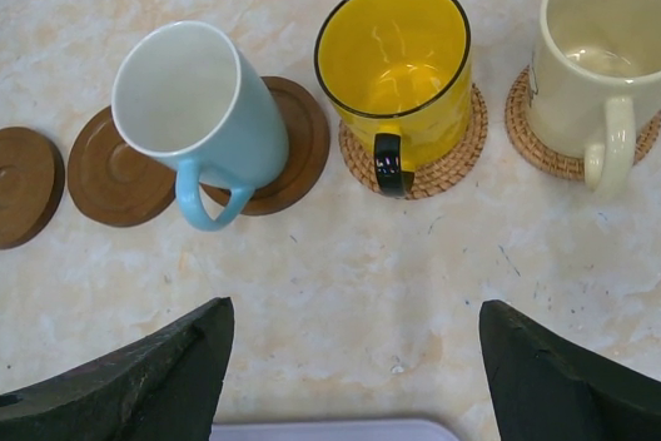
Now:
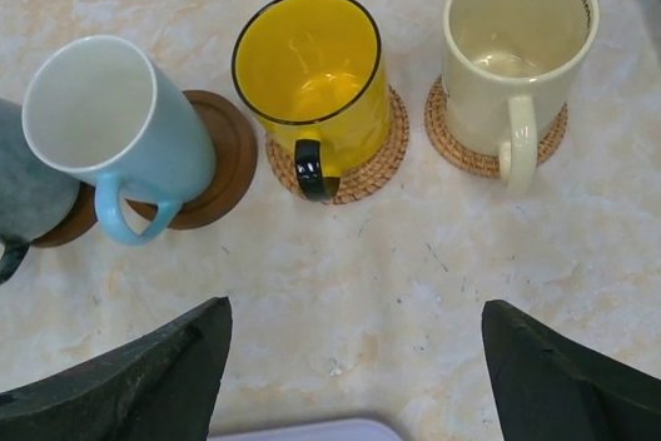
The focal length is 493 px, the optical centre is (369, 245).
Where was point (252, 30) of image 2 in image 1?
[337, 17]
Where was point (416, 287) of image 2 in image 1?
[485, 290]
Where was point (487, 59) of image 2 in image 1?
[579, 54]
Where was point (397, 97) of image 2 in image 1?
[477, 91]
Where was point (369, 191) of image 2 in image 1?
[443, 187]
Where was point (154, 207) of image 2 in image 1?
[227, 192]
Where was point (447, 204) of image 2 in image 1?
[524, 206]
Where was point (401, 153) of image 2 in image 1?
[478, 150]
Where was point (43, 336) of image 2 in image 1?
[116, 310]
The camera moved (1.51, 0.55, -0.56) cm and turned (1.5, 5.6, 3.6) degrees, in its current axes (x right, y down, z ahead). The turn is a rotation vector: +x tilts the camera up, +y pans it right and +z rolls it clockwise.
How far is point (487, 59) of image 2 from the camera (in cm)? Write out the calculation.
In image 1: (579, 54)
Lens distortion: small
Without the rotation = (579, 54) rotated by (-1.5, -5.6, -3.6) degrees = (511, 64)
Parallax in x = 511 - 487 = 24 px
Pixels from centre = 511 - 369 = 142 px
Depth = (focal length * move right - pixels from centre * move ahead) / parallax = (493 * 1.51 - 142 * (-0.56)) / 24 = (744.43 - (-79.52)) / 24 = 823.95 / 24 = 34.3 cm
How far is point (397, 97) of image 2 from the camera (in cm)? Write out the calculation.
In image 1: (477, 91)
Lens distortion: small
Without the rotation = (477, 91) rotated by (-1.5, -5.6, -3.6) degrees = (418, 102)
Parallax in x = 418 - 397 = 21 px
Pixels from centre = 418 - 369 = 49 px
Depth = (focal length * move right - pixels from centre * move ahead) / parallax = (493 * 1.51 - 49 * (-0.56)) / 21 = (744.43 - (-27.44)) / 21 = 771.87 / 21 = 36.8 cm
